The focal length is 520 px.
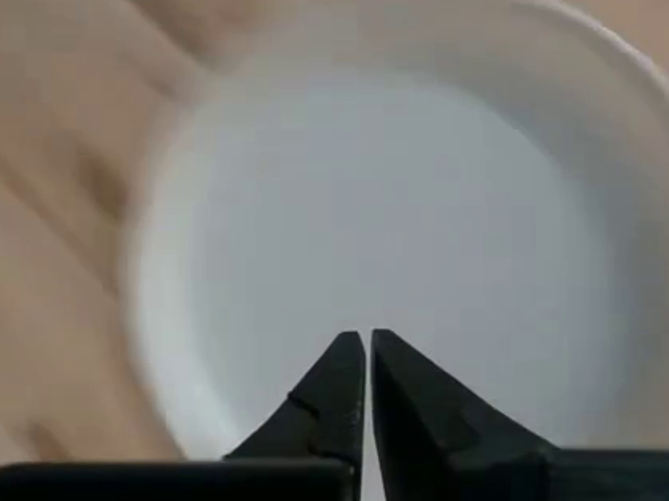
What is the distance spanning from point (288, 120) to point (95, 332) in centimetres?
12.1

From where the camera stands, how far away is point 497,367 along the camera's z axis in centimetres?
16.1

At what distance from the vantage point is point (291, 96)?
0.596 ft

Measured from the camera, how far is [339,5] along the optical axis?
179 millimetres

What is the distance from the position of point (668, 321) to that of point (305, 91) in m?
0.131

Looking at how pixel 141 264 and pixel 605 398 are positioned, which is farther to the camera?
pixel 141 264

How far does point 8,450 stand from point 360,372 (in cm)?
22.0

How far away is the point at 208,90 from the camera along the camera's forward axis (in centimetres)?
20.1

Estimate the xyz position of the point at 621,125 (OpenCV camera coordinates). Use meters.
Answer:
(0.083, -0.036, 0.155)

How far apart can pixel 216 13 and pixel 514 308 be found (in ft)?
0.507

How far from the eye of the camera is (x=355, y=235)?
0.178 metres

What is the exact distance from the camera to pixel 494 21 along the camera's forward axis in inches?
6.52

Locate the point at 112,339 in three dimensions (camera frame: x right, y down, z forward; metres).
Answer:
(-0.092, 0.037, 0.211)

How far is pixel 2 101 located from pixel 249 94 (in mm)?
128

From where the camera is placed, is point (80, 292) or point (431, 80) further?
point (80, 292)

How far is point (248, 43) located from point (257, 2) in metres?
0.016

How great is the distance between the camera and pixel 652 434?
0.480 ft

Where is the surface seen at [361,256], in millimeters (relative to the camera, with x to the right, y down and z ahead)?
(9, 2, 178)

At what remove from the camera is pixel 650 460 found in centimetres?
3.7

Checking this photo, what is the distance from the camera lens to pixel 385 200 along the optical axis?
175 mm

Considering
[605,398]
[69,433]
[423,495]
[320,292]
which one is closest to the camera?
[423,495]

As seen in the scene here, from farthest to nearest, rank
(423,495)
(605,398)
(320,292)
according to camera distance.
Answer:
(320,292) > (605,398) > (423,495)
